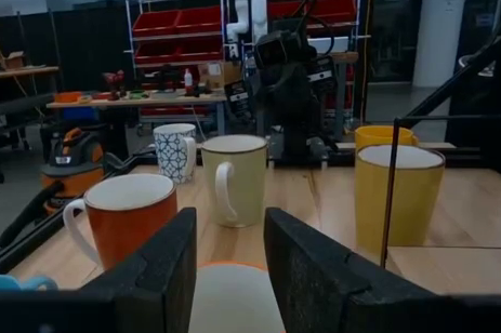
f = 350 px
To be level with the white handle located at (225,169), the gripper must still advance 330mm.
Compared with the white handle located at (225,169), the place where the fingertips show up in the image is lower.
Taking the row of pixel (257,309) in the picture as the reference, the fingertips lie above it.
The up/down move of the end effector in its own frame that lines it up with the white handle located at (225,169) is 104mm down.
